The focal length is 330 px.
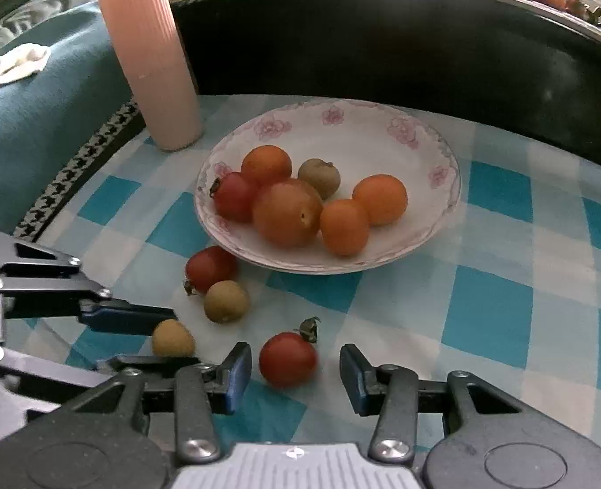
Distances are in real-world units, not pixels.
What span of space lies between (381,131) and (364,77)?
73 mm

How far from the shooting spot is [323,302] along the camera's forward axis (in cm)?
18.0

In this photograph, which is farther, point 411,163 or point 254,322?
point 411,163

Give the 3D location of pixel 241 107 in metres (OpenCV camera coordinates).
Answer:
(-0.063, -0.151, 0.335)

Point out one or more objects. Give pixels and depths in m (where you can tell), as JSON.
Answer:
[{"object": "tall ribbed pink cup", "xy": [151, 60], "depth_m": 0.221}, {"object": "teal cushion", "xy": [28, 114]}, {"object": "flowered plate", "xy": [363, 131], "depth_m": 0.253}, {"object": "stemmed cherry tomato", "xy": [288, 358], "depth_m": 0.142}]

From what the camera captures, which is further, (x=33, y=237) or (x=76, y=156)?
(x=76, y=156)

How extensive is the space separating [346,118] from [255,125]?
7.4 centimetres

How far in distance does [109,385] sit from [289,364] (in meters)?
0.085

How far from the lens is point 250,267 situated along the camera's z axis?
202 millimetres

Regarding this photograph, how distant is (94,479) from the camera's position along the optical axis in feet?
0.112

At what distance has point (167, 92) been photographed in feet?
0.819

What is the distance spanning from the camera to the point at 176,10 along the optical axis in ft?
0.892

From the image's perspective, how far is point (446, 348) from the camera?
0.152 metres

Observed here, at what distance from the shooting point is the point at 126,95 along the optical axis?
30.5cm

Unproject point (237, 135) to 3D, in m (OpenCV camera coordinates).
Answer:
(-0.049, -0.086, 0.247)

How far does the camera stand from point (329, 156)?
24.7 cm

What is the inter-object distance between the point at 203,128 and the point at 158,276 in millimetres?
170

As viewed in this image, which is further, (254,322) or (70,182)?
(70,182)
